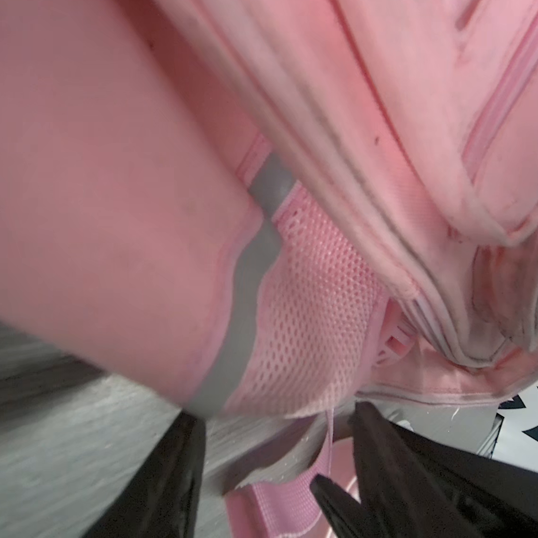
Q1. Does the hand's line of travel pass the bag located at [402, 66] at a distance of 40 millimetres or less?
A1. no

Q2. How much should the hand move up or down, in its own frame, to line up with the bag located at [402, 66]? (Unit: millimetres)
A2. 89 millimetres up

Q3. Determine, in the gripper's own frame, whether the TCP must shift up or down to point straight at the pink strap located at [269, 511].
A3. down

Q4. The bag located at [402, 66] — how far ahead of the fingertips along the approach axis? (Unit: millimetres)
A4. approximately 8 millimetres

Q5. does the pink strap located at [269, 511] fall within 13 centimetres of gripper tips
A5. yes

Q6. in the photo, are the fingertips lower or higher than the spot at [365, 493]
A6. higher

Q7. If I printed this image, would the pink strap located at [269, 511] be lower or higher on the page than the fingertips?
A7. lower

